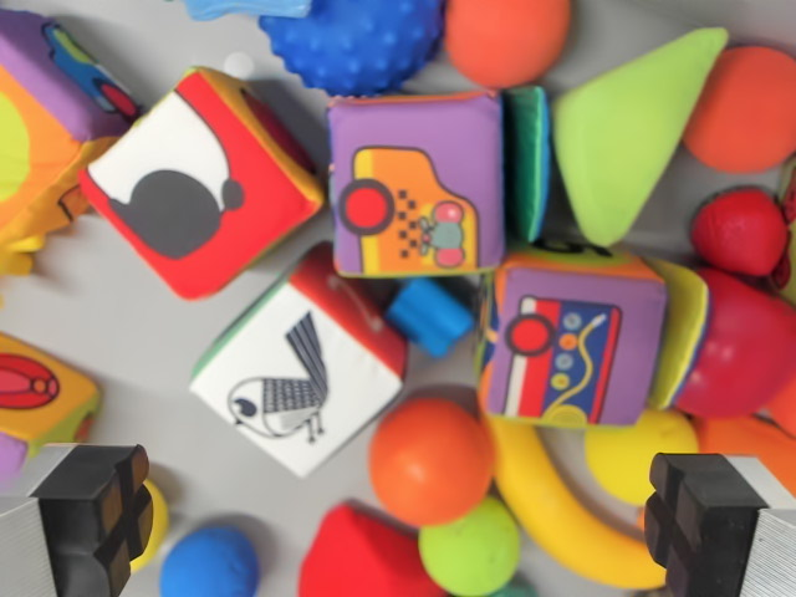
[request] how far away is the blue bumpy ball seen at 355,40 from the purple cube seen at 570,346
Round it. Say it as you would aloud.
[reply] seventeen centimetres
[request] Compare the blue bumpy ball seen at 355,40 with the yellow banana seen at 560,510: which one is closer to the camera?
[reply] the blue bumpy ball
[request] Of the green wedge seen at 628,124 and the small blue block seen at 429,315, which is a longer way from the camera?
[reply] the small blue block
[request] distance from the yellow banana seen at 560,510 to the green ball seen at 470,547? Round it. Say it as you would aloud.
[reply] six centimetres
